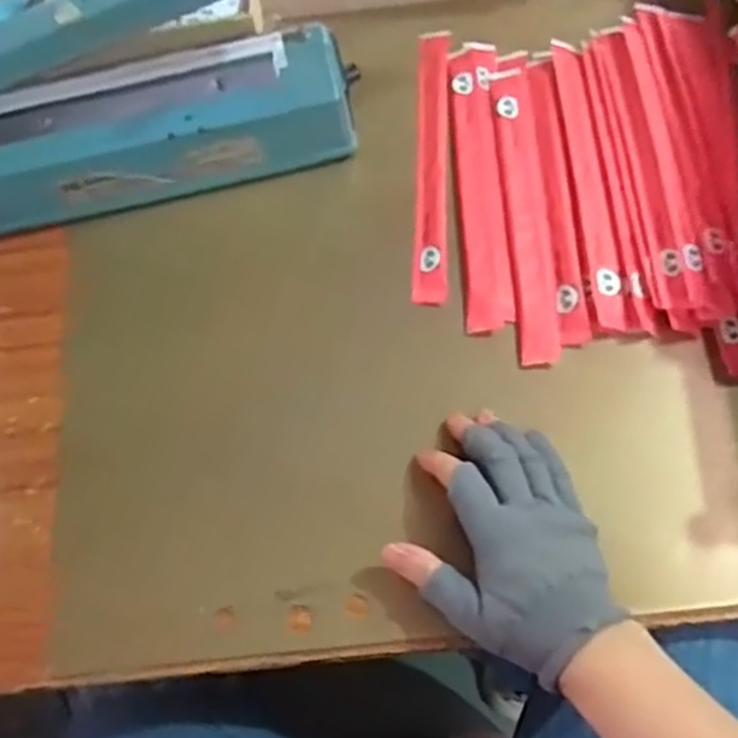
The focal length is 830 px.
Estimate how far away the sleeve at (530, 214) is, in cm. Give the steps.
Endpoints: (509, 59), (543, 366)
True size ≈ 21.8 cm
Size in pixels = √((543 − 509)² + (366 − 59)²) = 309 px
Depth = focal length × true size ÷ size in pixels = 830 × 21.8 ÷ 309 = 58.6 cm
